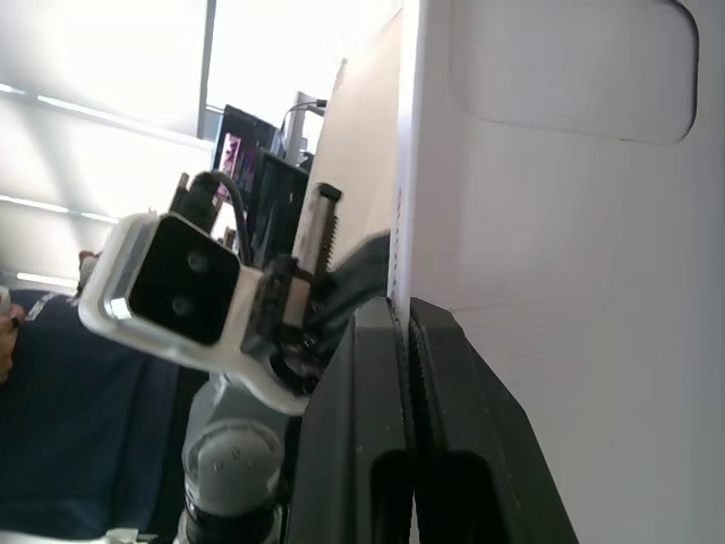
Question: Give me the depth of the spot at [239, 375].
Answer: 17.3 cm.

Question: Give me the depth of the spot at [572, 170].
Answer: 11.9 cm.

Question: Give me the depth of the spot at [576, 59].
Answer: 12.2 cm.

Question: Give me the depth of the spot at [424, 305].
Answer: 8.6 cm.

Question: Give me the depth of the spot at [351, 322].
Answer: 8.1 cm.

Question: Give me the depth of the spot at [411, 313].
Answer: 8.4 cm.

